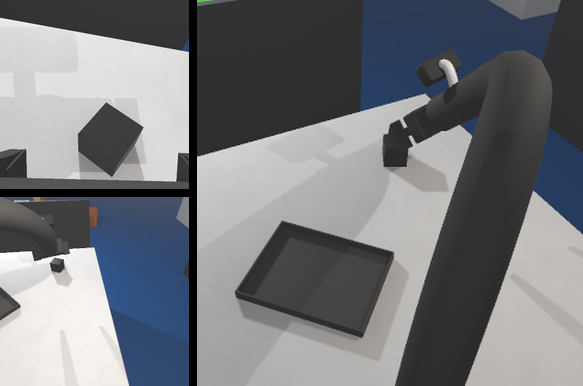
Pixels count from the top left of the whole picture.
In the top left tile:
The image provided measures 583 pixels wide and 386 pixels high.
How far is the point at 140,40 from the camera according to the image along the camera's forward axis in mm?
771

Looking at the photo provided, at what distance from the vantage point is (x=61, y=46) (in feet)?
1.106

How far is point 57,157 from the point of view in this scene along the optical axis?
0.245 meters

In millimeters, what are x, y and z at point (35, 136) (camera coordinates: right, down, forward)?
(-65, 46, 258)

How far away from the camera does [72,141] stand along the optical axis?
0.257m

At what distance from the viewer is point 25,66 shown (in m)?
0.313

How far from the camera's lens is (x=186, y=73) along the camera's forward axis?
0.320m

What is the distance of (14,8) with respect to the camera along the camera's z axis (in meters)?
0.769

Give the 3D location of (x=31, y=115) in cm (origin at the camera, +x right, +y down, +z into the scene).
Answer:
(-7.4, 2.5, 27.2)

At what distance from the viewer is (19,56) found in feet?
1.058

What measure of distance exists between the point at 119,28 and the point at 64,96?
1.718 feet

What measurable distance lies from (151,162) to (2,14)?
29.69 inches

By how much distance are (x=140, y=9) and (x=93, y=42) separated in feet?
1.313

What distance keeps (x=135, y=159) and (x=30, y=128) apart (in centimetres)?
12.1
